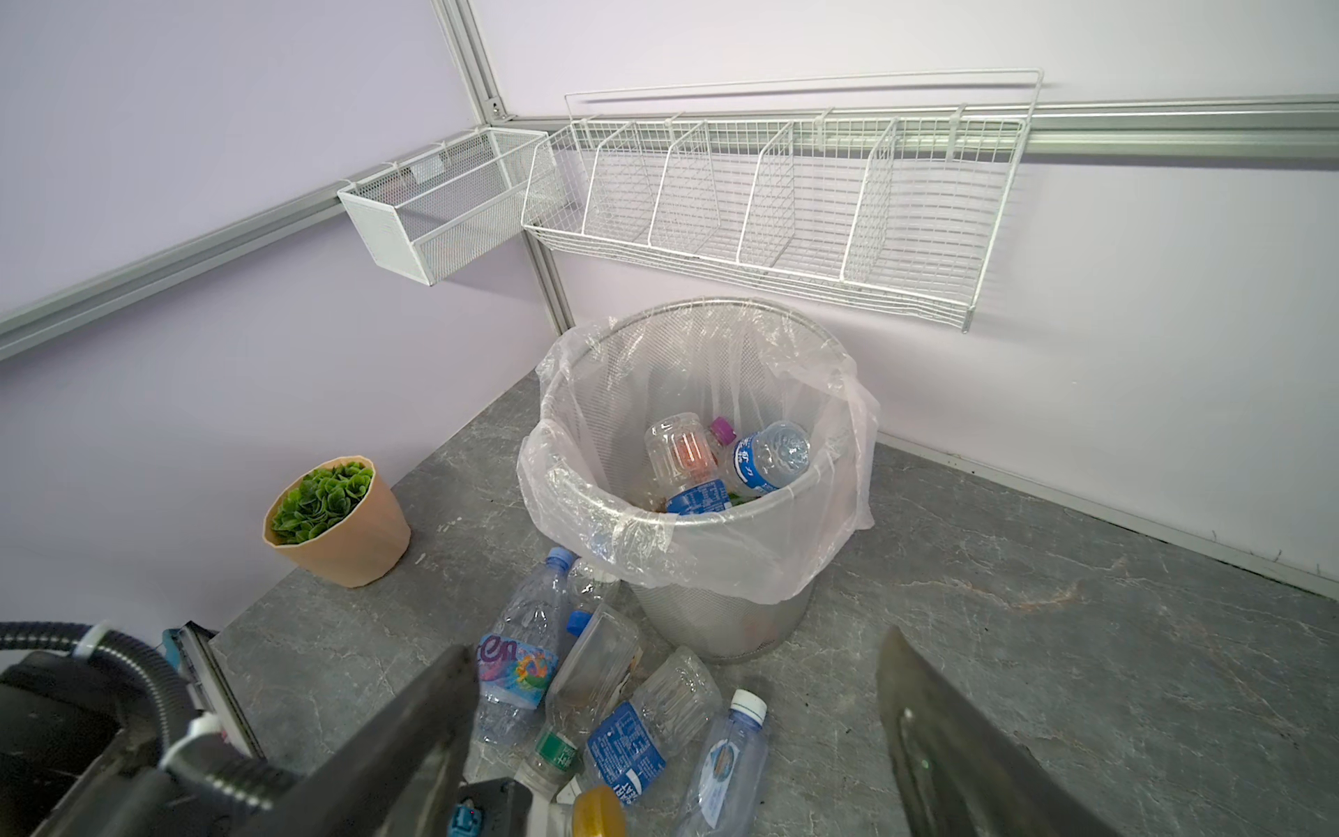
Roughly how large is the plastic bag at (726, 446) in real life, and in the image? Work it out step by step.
Physical span ≈ 26.0 cm
Opposite edges: (540, 418), (871, 468)
Apparent span = √((871 − 540)² + (468 − 418)²) = 335 px
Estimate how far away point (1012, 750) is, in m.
0.067
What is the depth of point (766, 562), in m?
0.315
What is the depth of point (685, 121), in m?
0.586
